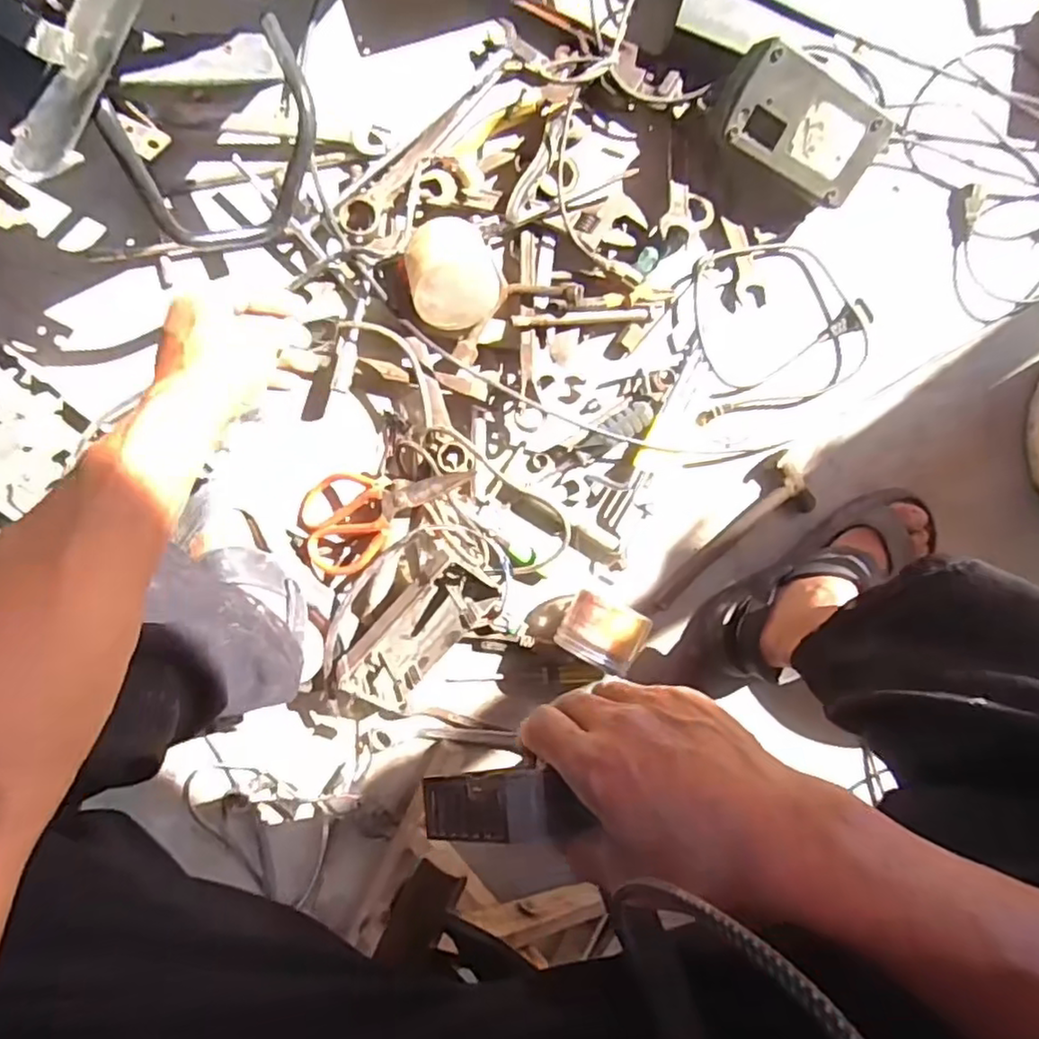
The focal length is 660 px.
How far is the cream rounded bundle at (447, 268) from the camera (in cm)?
63.9
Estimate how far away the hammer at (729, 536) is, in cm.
71.5
